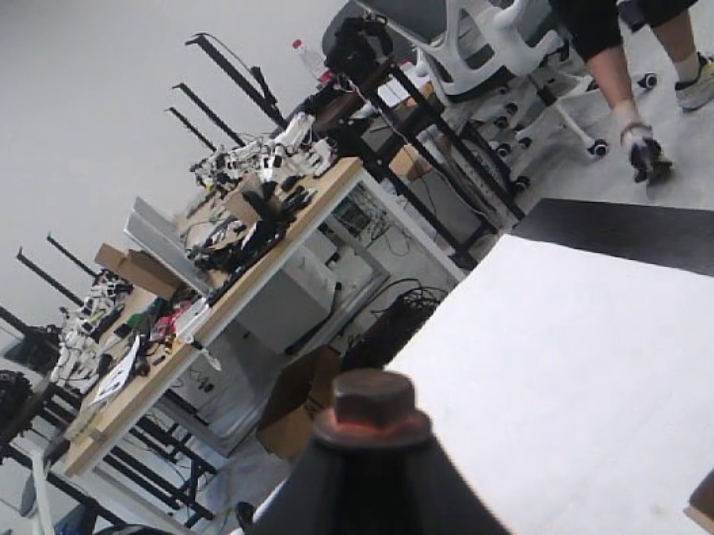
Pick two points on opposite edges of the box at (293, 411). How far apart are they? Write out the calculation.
Actual span ≈ 42.1 cm
Opposite edges: (273, 453), (326, 347)
Span in pixels = √((326 - 273)² + (453 - 347)²) = 119 px
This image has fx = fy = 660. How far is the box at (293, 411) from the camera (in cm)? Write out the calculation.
Depth = focal length × actual span / span in pixels = 660 × 42.1 / 119 = 233.5 cm
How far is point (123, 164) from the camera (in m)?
4.567
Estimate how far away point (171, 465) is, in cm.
330.4
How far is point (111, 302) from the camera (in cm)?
334.5
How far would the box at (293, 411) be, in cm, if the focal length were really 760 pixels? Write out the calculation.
Depth = focal length × actual span / span in pixels = 760 × 42.1 / 119 = 268.9 cm
